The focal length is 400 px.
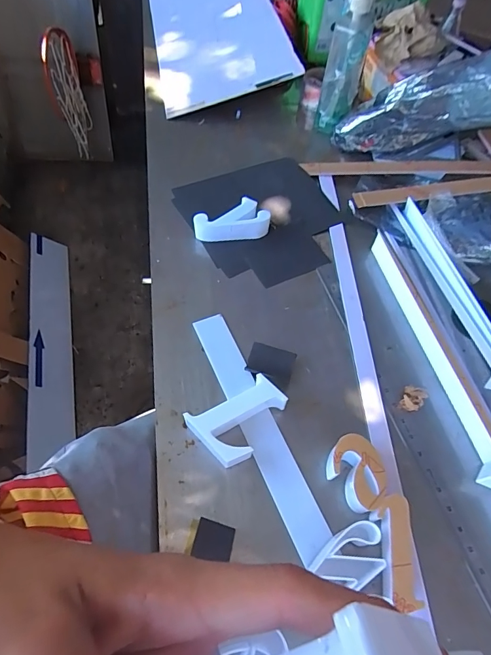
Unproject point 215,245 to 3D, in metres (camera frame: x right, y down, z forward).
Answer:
(-0.060, -0.153, 0.769)

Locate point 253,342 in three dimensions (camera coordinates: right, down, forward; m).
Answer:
(0.010, 0.026, 0.650)

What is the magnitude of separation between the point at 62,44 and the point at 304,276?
184.7 centimetres

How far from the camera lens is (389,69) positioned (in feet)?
3.001

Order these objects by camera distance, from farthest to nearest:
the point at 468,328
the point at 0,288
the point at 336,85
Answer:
the point at 0,288 > the point at 336,85 > the point at 468,328

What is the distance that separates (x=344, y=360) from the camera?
2.074ft

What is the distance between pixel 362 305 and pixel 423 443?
24.8cm

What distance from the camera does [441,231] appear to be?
0.788 metres

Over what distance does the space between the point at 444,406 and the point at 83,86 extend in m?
2.189

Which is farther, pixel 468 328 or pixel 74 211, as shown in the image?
pixel 74 211

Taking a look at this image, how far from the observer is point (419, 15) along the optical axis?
90.2 cm

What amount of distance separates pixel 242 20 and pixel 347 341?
100.7 cm

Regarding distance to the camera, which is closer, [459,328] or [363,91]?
[459,328]

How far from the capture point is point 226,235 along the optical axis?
0.762 metres

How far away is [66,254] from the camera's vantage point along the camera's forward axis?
5.916 ft

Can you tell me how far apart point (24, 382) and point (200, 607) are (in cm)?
145.1

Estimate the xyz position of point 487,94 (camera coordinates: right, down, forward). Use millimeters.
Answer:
(426, -410, 762)

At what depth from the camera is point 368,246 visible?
78.9 centimetres

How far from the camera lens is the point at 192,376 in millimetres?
640

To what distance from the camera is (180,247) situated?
0.769 meters

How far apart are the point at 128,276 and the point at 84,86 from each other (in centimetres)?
102.3

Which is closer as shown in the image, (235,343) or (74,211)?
(235,343)

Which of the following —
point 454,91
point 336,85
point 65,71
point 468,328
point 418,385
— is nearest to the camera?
point 418,385
